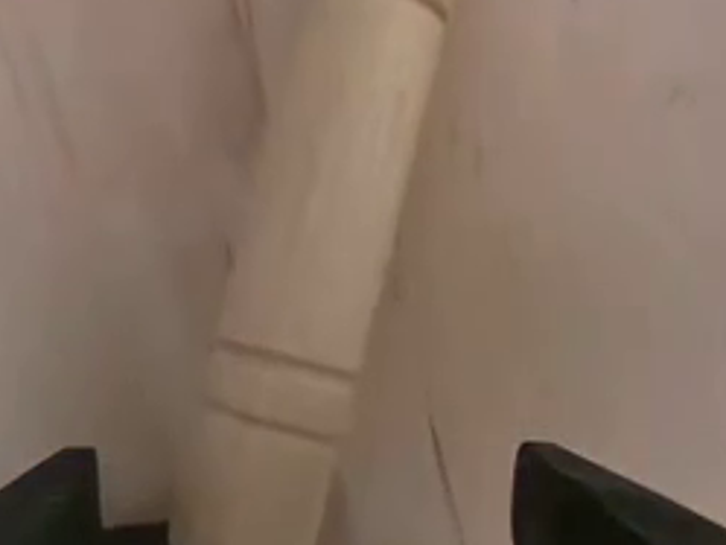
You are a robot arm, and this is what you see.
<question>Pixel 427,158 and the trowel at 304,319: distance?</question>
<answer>Around 3.3 centimetres, point to point.</answer>
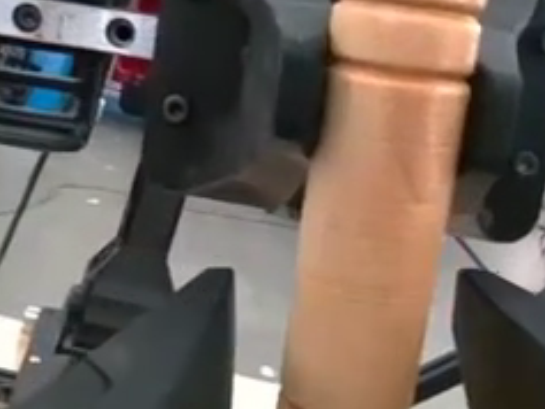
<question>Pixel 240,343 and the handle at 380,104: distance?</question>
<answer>Around 269.3 centimetres, point to point.</answer>
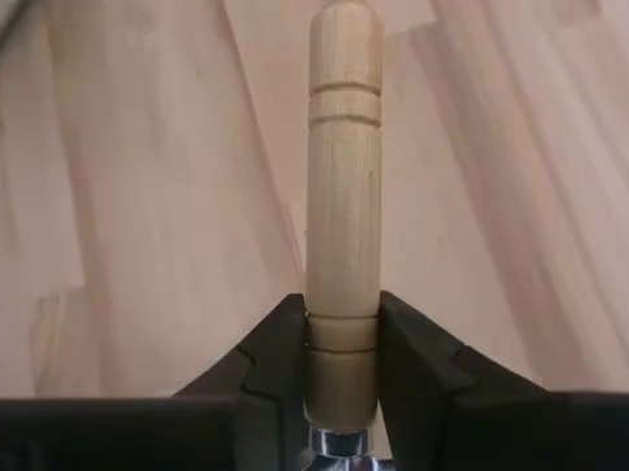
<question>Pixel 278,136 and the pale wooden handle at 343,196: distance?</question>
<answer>Around 19.8 centimetres, point to point.</answer>
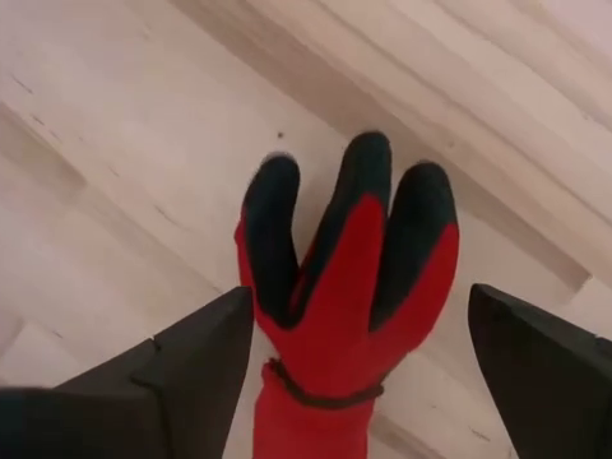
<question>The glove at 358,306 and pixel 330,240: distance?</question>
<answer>Around 2.8 centimetres, point to point.</answer>
